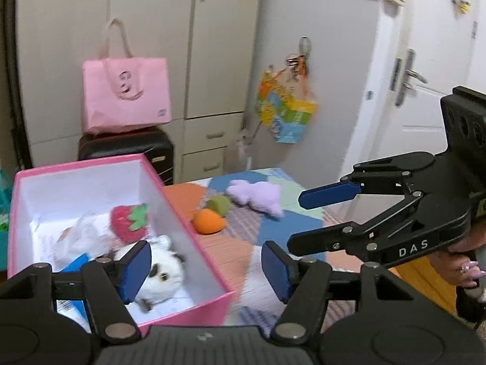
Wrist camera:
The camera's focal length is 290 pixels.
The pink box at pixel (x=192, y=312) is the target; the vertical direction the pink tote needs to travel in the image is down.
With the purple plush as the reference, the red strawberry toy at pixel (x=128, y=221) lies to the left in the picture.
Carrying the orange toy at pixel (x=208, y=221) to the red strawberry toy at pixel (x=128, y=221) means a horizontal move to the left in the frame.
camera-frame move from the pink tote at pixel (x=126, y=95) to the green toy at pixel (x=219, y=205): 12.0 inches right, 13.8 inches down and 19.8 inches back
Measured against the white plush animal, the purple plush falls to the right in the image.
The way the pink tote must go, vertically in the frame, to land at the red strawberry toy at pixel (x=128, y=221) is down.
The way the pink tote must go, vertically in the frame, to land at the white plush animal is down.
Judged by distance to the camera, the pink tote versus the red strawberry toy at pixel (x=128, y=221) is farther.
